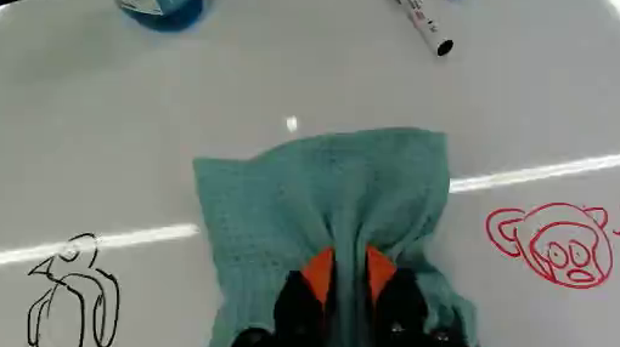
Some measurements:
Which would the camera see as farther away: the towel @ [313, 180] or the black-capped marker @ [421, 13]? the black-capped marker
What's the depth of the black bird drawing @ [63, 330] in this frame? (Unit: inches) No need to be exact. It's roughly 8 inches from the lens.
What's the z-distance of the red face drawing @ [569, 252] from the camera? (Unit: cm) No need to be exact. 21 centimeters, roughly.
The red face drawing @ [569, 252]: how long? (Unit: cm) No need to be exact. Somewhere around 9 centimeters.
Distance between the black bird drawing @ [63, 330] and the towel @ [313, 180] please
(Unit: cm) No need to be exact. About 21 centimeters, straight-line.
